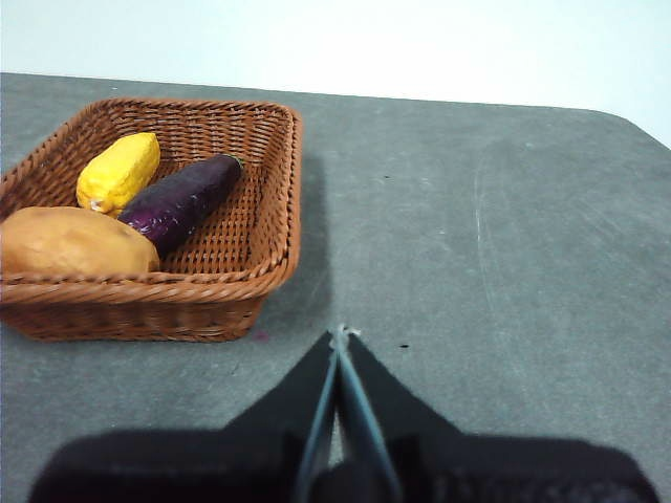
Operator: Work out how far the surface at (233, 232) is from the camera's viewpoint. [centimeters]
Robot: 37.5
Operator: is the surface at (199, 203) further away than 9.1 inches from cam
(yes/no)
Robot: Yes
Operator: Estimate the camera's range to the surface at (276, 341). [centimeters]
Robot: 28.9
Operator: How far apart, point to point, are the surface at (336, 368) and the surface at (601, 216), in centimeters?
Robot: 42.9
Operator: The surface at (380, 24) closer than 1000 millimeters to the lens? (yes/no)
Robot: Yes
